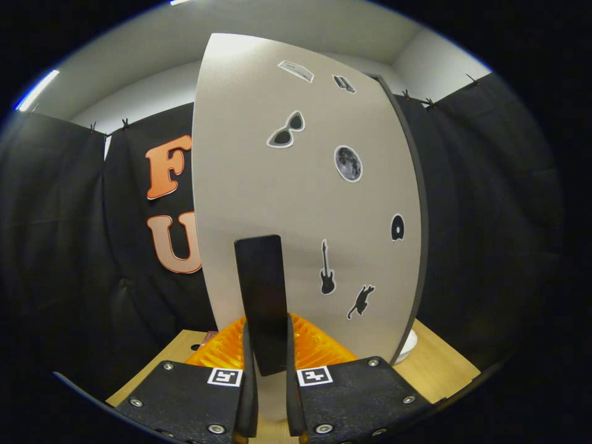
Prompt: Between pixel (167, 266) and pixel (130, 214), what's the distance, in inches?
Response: 14.8

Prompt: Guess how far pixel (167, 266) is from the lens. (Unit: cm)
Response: 76.8

